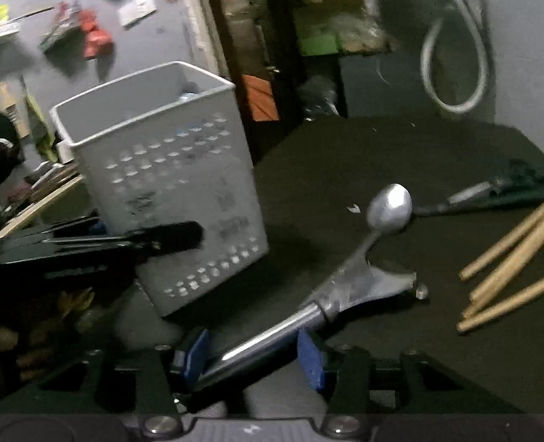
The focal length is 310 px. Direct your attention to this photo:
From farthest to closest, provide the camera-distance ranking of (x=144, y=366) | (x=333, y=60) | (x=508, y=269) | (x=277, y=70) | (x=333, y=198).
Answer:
(x=333, y=60)
(x=277, y=70)
(x=333, y=198)
(x=508, y=269)
(x=144, y=366)

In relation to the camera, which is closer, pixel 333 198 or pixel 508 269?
pixel 508 269

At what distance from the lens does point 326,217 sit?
31.1 cm

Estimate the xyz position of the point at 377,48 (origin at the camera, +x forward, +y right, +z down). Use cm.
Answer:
(175.6, 70.3, -115.8)

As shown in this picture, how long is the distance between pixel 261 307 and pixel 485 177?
318 millimetres

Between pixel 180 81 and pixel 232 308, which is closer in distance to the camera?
pixel 232 308

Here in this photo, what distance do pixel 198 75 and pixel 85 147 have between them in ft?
0.396

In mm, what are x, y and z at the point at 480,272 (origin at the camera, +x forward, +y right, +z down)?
(198, 161, 34)

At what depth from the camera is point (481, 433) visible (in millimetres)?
41

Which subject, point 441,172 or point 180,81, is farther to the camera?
point 441,172

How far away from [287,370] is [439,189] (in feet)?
0.878

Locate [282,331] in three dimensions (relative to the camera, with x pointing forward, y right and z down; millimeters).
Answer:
(158, 6, 58)

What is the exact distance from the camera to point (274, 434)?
4.9cm

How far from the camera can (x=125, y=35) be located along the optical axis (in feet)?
3.213

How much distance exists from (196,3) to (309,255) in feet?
3.374

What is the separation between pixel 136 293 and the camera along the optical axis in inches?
10.26

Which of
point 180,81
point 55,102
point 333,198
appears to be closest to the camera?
point 180,81

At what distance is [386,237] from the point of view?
26.2 centimetres

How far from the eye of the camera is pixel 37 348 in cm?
16.2

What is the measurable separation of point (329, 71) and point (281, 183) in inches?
72.73

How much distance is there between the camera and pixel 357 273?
0.674 ft

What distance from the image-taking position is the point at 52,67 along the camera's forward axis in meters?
1.066

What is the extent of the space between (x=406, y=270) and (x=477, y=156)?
292mm
